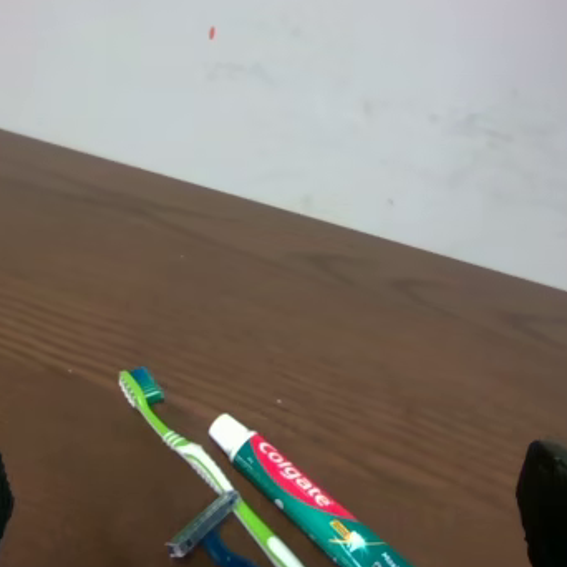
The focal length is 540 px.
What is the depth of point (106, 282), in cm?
43.4
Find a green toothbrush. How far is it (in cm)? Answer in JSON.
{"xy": [138, 385], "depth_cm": 32.8}
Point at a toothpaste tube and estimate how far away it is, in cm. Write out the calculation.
Location: (322, 511)
Edge pixels: (296, 524), (323, 493)
Span in pixels = sqrt((323 - 296)^2 + (524 - 493)^2) = 41 px
Actual span ≈ 2.1 cm
Depth = focal length * actual span / span in pixels = 540 * 2.1 / 41 = 27.7 cm
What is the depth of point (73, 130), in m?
0.641
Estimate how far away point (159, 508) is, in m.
0.274
